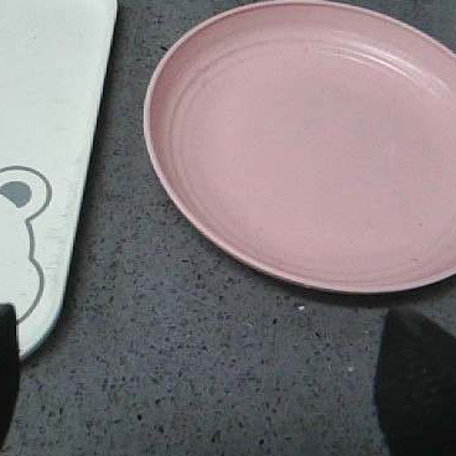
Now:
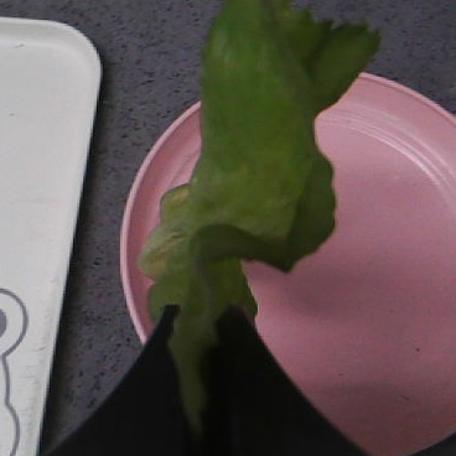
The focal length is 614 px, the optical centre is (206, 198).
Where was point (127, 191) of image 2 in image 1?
[142, 98]
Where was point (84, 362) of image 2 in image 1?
[106, 229]
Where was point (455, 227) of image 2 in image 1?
[442, 124]
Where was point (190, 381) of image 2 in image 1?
on the gripper
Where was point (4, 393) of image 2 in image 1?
[28, 250]
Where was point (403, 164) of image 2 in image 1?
[391, 79]
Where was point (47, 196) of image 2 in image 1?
[69, 97]
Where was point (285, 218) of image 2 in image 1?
moved
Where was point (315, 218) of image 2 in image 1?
moved
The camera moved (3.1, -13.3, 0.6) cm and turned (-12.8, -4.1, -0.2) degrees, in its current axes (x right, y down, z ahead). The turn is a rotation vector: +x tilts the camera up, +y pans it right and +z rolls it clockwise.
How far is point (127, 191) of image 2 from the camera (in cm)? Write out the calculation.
Same point in image 1: (142, 98)
Lens distortion: small
Without the rotation = (142, 98) rotated by (12.8, 4.1, 0.2) degrees = (184, -50)
Disparity in y = -50 - 191 = -241 px
Pixels from centre = -50 - 198 = -248 px
Depth = (focal length * move down - pixels from centre * move ahead) / disparity = (614 * (-13.3) - (-248) * 0.6) / (-241) = (-8166.2 - (-148.8)) / (-241) = -8017.4 / (-241) = 33.3 cm
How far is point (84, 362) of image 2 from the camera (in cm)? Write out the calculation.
Same point in image 1: (106, 229)
Lens distortion: small
Without the rotation = (106, 229) rotated by (12.8, 4.1, 0.2) degrees = (150, 91)
Disparity in y = 91 - 362 = -271 px
Pixels from centre = 91 - 198 = -107 px
Depth = (focal length * move down - pixels from centre * move ahead) / disparity = (614 * (-13.3) - (-107) * 0.6) / (-271) = (-8166.2 - (-64.2)) / (-271) = -8102 / (-271) = 29.9 cm
